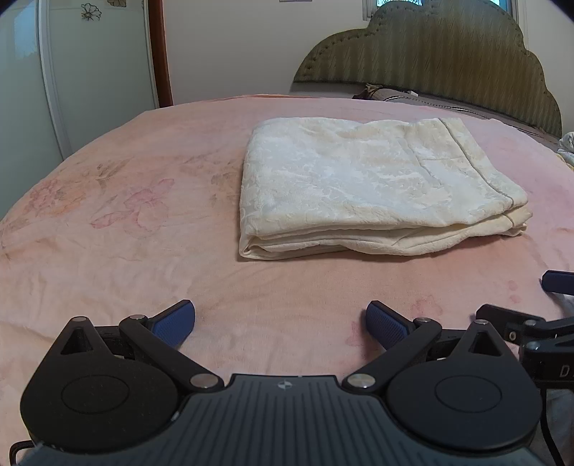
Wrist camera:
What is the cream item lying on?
A pinkish bed sheet

Find the real distance, not the image one, between the bed seen at x=126, y=233 and the spot at x=223, y=22. Measure in mm.
1439 mm

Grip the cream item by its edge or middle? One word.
Edge

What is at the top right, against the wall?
It is a padded olive headboard with a curved top.

